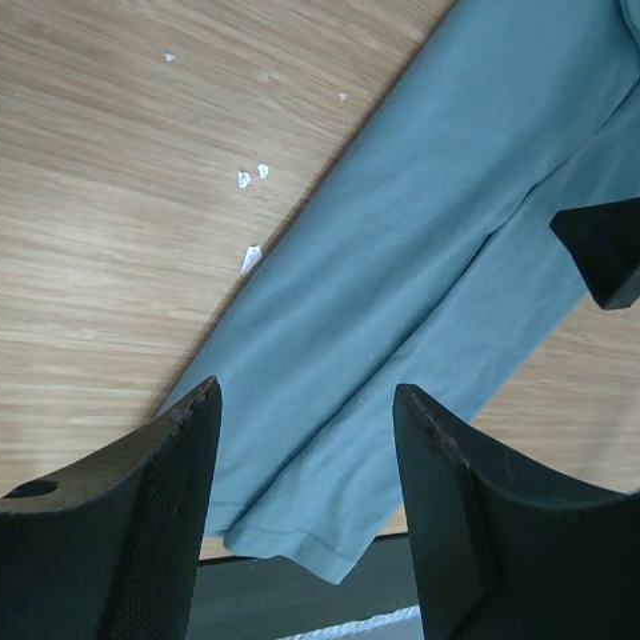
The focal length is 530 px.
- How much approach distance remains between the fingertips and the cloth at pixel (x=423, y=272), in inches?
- ~5.9 inches
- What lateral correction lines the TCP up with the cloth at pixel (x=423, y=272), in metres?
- Right: 0.067 metres
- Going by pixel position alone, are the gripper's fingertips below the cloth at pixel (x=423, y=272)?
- Yes
